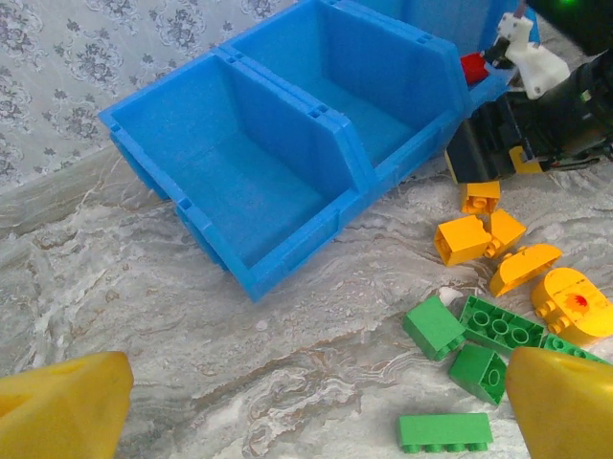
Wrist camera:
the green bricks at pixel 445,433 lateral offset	Right by 9.4 cm
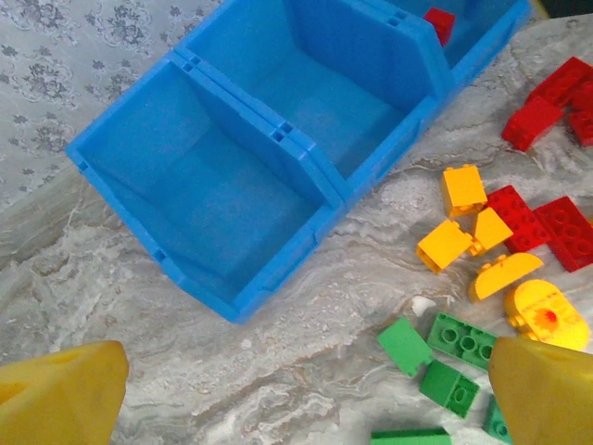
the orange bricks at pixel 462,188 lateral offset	Right by 15.1 cm
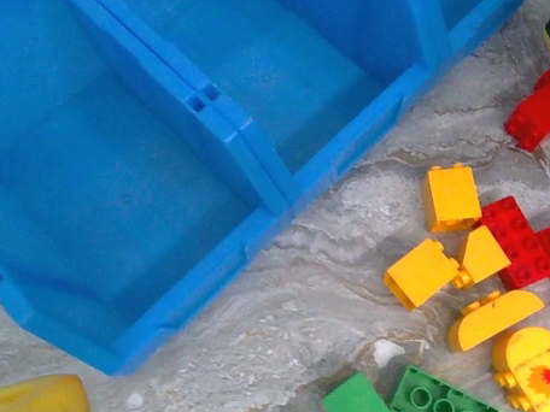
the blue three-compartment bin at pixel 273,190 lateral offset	Left by 3.0 cm
